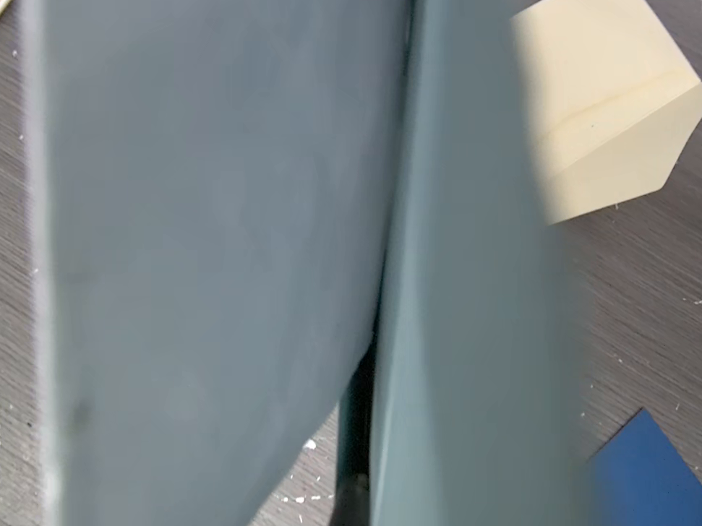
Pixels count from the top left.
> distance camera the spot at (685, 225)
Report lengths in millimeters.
Its depth is about 313 millimeters.
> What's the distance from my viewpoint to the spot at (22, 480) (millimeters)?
The camera is 294 millimeters from the spot at (22, 480).
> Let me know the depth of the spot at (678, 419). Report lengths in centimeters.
Estimated at 29 centimeters.
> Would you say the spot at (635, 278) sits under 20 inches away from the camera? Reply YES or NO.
YES
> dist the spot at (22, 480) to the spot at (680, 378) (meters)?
Just about 0.39 meters.
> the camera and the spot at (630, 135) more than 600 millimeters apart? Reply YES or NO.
NO
